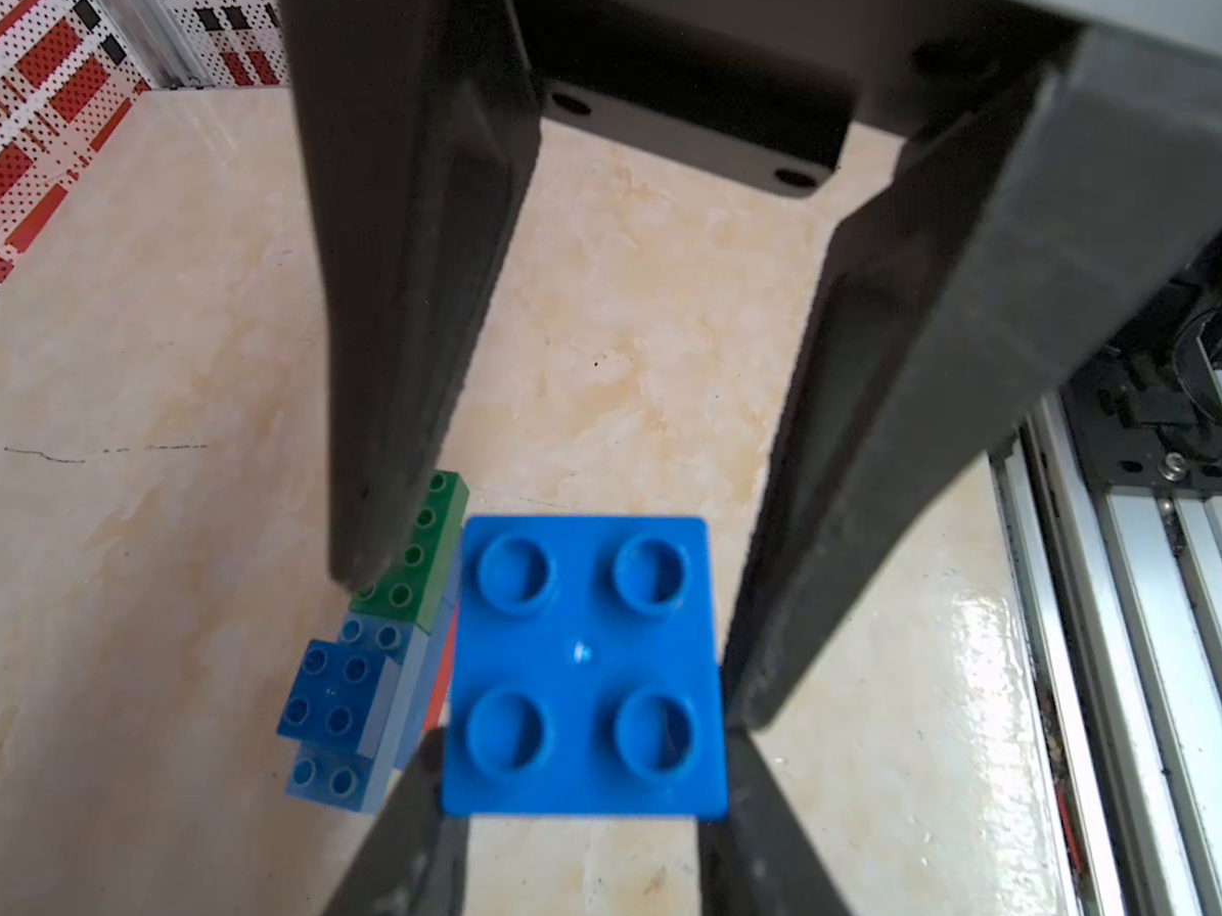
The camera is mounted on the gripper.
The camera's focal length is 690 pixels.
**Question:** Where along the depth axis is the blue toy brick at (585,666), counting from the camera?
(A) 5.7 cm (B) 8.2 cm (C) 4.0 cm (D) 2.8 cm
**Answer:** (B)

**Question:** Does the width of the blue toy brick at (585,666) exceed 5 cm?
(A) Yes (B) No
**Answer:** (B)

